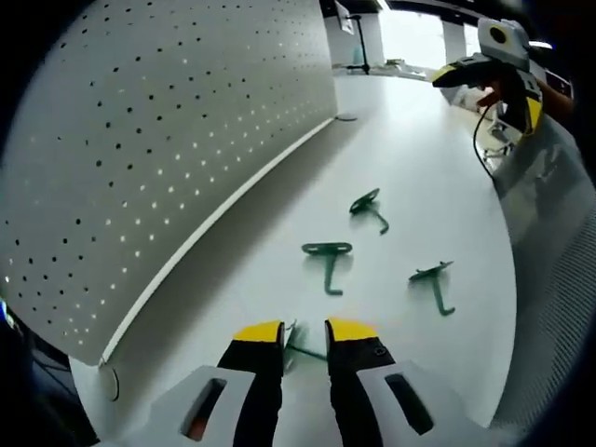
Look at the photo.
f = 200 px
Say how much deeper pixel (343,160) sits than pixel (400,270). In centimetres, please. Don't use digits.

Fourteen centimetres.

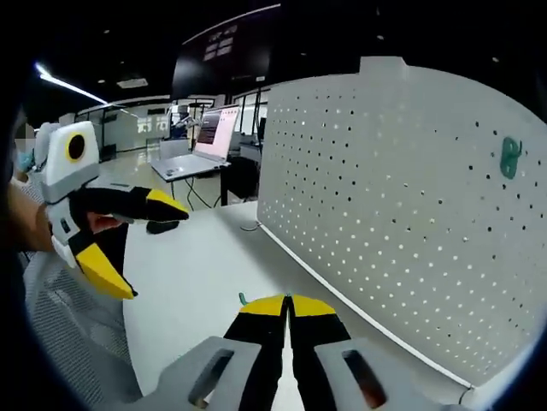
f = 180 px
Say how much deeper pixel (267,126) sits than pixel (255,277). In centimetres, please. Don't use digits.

Seven centimetres.

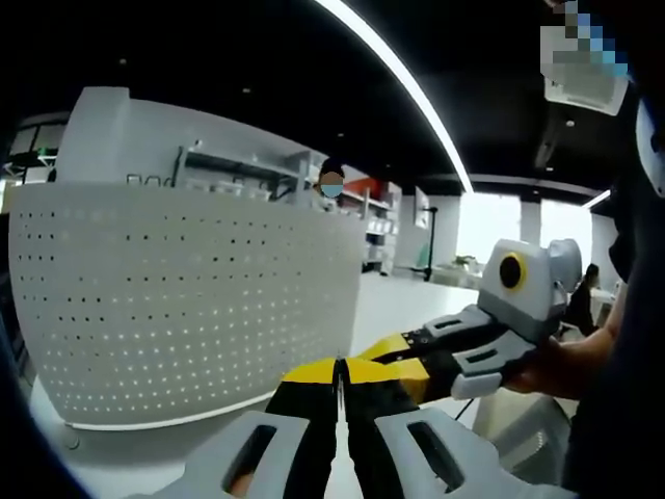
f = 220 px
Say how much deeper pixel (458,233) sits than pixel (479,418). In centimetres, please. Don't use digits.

Four hundred thirty-six centimetres.

